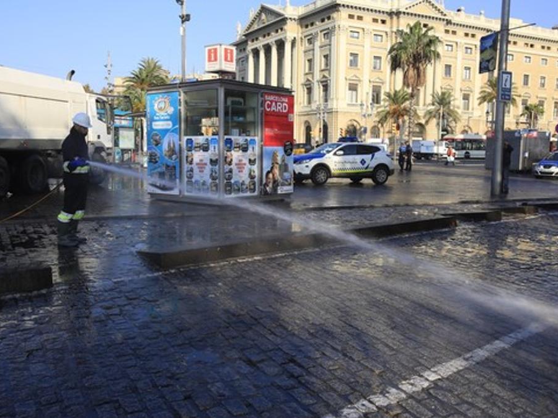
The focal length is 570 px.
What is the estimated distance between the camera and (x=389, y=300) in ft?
19.3

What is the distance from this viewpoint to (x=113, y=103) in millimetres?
22590

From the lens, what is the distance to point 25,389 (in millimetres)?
3524

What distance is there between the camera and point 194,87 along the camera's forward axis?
1338 centimetres

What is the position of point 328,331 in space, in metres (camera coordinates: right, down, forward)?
(0.42, 1.03, 4.81)

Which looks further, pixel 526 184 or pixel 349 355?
pixel 526 184

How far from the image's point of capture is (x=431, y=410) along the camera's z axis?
11.2 ft

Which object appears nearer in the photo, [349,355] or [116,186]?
[349,355]

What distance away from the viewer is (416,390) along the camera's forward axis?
3.68m

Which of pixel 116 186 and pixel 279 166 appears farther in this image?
pixel 116 186

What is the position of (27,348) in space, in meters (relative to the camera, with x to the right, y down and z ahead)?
(-1.88, 1.04, 4.22)

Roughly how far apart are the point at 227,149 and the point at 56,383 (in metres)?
10.4

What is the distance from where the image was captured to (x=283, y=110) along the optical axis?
14768 millimetres

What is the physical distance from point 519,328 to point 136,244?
553cm

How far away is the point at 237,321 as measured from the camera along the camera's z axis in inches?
197

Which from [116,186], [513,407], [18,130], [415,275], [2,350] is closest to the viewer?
[513,407]

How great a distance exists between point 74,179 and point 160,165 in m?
6.21

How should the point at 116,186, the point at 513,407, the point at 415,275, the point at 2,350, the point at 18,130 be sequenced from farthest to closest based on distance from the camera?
1. the point at 116,186
2. the point at 18,130
3. the point at 415,275
4. the point at 2,350
5. the point at 513,407

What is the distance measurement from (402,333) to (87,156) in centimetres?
572

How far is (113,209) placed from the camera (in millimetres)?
12829

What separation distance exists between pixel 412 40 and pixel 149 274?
6130 cm

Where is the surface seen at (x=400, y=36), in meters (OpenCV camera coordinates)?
(14.06, -20.10, 66.84)

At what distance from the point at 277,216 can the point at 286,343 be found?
7.50 m
